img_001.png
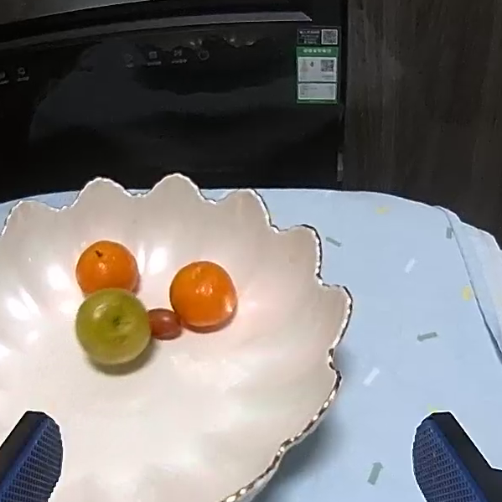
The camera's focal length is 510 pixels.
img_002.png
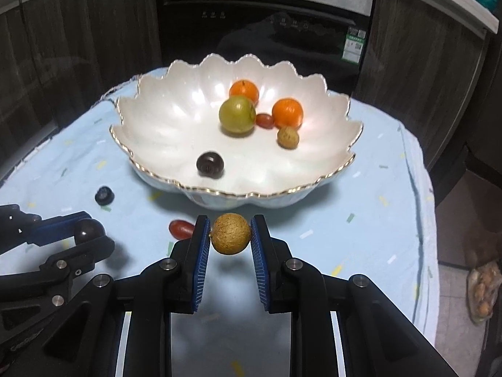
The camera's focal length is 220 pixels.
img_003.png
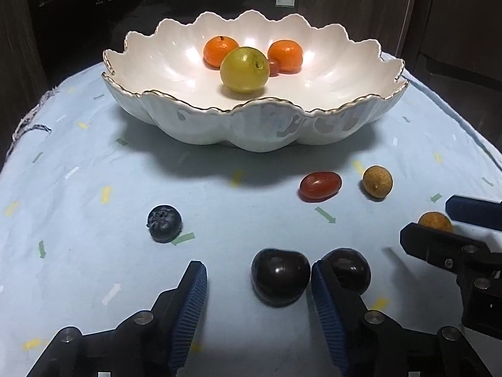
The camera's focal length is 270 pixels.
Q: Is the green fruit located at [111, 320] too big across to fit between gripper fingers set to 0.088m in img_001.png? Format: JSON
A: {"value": false}
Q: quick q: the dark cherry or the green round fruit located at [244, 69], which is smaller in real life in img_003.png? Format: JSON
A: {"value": "dark cherry"}
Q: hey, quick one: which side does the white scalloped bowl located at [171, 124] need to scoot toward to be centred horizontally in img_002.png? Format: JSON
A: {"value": "right"}
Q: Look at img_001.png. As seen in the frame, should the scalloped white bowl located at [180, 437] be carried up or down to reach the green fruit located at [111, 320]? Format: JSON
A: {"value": "up"}
